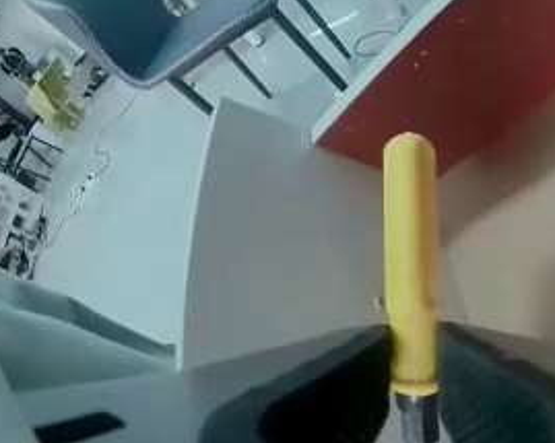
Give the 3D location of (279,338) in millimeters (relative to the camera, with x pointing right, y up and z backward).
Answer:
(-1, -49, -134)

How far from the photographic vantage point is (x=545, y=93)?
121 mm

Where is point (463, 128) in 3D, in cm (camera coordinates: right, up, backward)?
(10.8, 5.6, -15.7)

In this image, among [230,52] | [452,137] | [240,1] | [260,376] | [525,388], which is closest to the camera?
[525,388]

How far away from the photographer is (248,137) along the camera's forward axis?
0.16 meters

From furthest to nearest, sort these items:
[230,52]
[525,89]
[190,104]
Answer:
[190,104] > [230,52] > [525,89]

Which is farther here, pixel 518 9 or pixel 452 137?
pixel 452 137

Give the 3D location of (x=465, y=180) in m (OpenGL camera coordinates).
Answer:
(0.124, 0.026, -0.182)

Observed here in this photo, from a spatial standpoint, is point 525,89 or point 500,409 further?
point 525,89

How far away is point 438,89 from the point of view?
13.6 centimetres

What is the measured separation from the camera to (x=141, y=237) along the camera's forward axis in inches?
59.29

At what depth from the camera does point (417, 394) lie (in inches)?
4.12

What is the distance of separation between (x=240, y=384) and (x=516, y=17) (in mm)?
174

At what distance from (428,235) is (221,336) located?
0.09 meters

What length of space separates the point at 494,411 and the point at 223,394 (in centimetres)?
7.2

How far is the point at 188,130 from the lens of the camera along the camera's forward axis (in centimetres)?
159.0

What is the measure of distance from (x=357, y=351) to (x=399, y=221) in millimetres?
45

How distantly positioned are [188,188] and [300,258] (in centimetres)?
129.9

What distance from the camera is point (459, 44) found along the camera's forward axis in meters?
0.11

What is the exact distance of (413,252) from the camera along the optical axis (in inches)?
3.81

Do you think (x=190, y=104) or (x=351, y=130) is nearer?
(x=351, y=130)

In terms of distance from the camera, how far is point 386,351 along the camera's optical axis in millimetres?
105

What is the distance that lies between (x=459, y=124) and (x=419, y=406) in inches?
5.93
